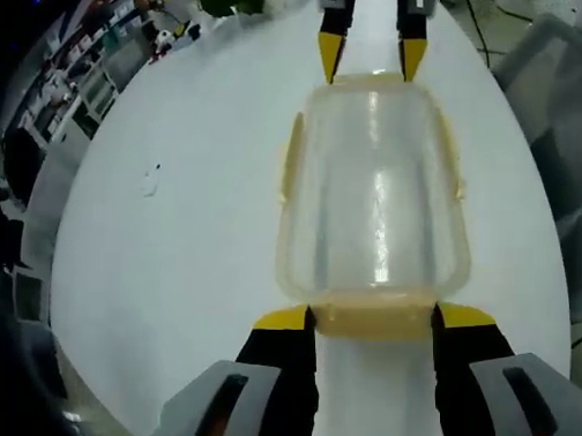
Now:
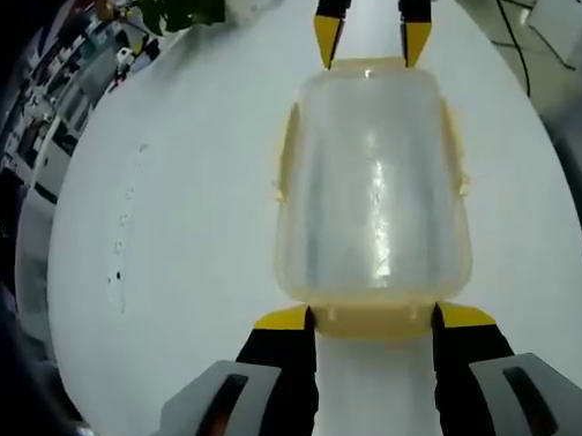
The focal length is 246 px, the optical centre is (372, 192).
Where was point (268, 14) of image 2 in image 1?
[295, 12]
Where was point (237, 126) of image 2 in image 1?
[276, 71]
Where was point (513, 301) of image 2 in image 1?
[461, 162]
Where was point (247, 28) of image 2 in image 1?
[279, 21]
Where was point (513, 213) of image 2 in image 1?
[459, 115]
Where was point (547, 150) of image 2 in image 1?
[493, 88]
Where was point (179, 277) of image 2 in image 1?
[219, 152]
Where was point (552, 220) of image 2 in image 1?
[494, 124]
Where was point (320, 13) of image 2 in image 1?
moved
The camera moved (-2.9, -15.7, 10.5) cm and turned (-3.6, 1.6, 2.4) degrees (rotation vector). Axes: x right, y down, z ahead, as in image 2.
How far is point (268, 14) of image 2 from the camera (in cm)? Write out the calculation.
In image 1: (295, 12)
Lens distortion: too large to triangulate
Depth: about 41.7 cm
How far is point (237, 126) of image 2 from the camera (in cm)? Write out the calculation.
In image 1: (276, 71)
Lens distortion: too large to triangulate
Depth: about 26.7 cm
